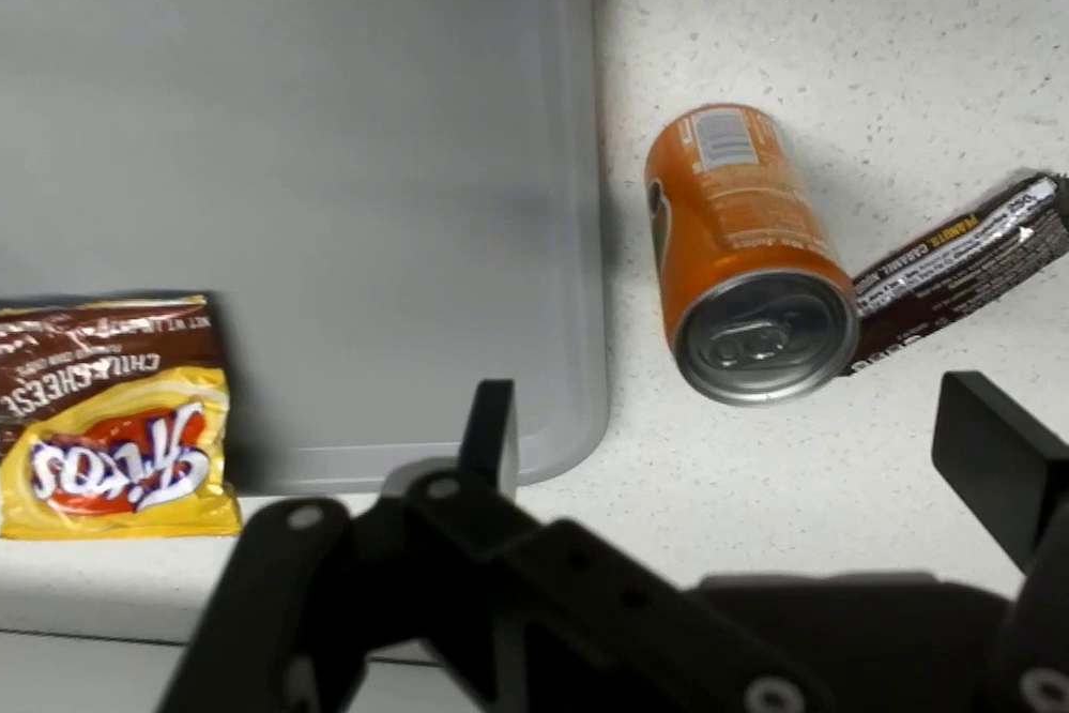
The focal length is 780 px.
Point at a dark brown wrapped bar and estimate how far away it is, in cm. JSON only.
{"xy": [967, 263], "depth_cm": 30.8}
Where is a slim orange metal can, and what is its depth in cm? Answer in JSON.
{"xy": [734, 199], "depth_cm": 23.6}
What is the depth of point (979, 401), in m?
0.14
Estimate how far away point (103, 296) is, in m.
0.34
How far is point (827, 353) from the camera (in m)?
0.23
